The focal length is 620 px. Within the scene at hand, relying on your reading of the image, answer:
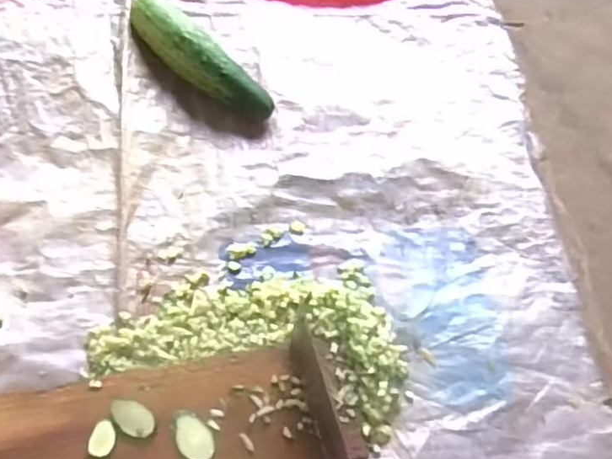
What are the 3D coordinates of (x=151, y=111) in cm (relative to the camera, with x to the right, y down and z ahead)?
(-21.1, -16.1, 83.8)

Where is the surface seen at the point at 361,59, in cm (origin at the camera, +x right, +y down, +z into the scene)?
(8.0, -25.1, 94.2)

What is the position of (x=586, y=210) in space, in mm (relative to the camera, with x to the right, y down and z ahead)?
(382, -25, 897)

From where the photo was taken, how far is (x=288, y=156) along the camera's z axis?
0.84m

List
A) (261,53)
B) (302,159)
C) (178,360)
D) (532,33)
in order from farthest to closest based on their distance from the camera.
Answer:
(532,33), (261,53), (302,159), (178,360)

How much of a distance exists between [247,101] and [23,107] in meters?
0.30

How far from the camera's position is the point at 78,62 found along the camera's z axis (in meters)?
0.86

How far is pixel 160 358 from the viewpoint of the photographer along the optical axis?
68.6cm

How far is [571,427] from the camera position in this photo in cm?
73.0

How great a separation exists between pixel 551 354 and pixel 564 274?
110 mm

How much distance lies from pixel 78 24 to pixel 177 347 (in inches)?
20.05

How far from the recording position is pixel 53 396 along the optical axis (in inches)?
25.29

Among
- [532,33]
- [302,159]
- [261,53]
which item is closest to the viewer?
[302,159]

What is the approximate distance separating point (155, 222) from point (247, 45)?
32.7 cm

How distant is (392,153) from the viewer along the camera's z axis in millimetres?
868

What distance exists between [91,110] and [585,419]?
2.381ft

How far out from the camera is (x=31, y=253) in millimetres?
726

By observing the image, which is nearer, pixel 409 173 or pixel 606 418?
pixel 606 418

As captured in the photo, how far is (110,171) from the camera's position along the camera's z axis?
0.80 m

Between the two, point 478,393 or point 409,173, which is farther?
point 409,173

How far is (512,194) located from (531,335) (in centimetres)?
20.0

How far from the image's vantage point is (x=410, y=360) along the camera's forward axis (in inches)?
29.18

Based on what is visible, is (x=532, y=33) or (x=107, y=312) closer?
(x=107, y=312)
